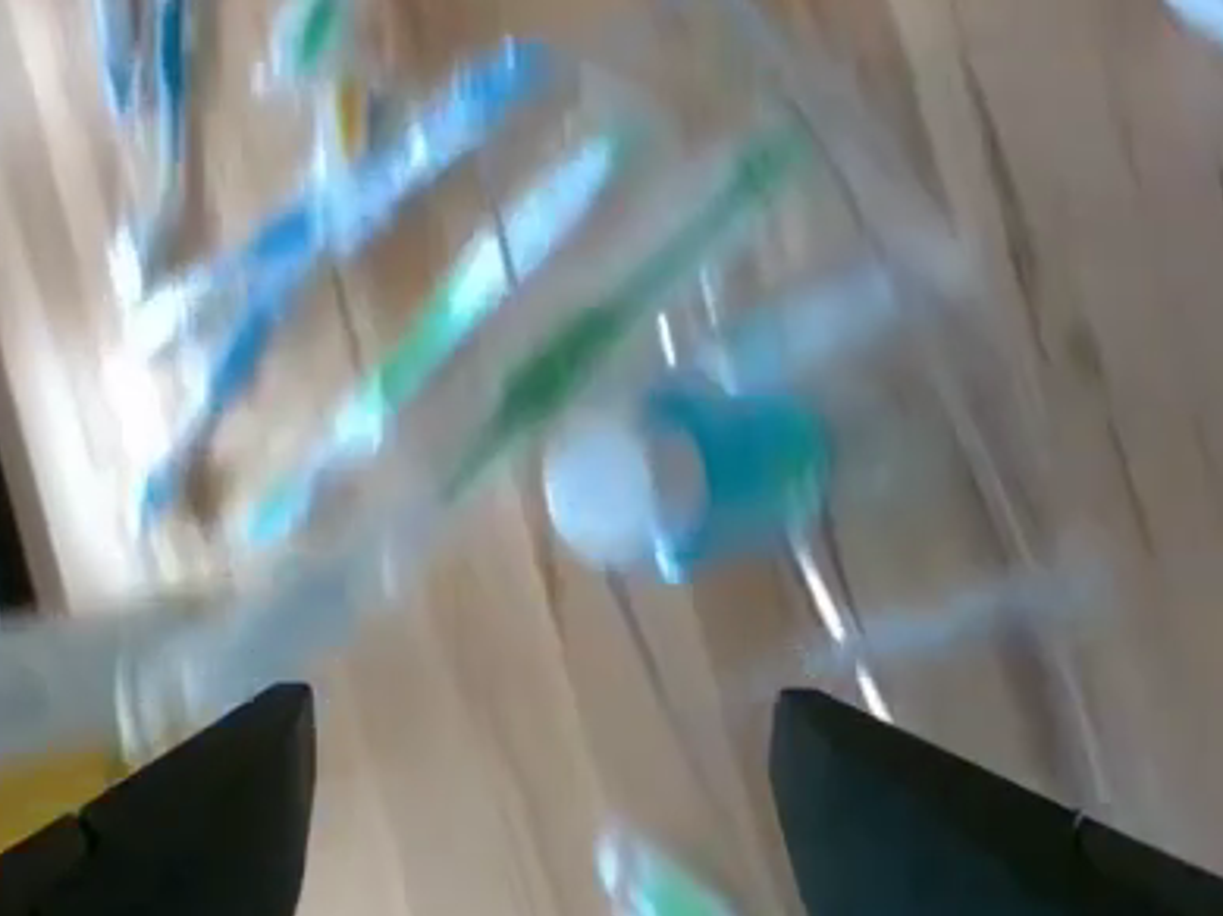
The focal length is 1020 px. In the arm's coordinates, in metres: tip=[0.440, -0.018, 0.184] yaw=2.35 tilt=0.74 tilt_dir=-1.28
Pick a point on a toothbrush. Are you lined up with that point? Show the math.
Toothbrush: pixel (556, 202)
Where the gripper would land, going straight down: (946, 637)
Error right in the picture ≈ -0.096 m
Error up in the picture ≈ 0.117 m
Picture right, in the arm's axes = (cos(yaw), sin(yaw)) = (cos(2.35), sin(2.35)) = (-0.703, 0.711)
Picture up, in the arm's axes = (-sin(yaw), cos(yaw)) = (-0.711, -0.703)
Move = error right × picture right + error up × picture up = -0.096 × (-0.703, 0.711) + 0.117 × (-0.711, -0.703) = (-0.016, -0.151) m
Goal = tip + move = (0.440, -0.018) + (-0.016, -0.151) = (0.424, -0.169) m
Length of the move = √((-0.016)² + (-0.151)²) = 0.152 m
Lined up (within 0.02 m)? 0.152 ≥ 0.02, so no
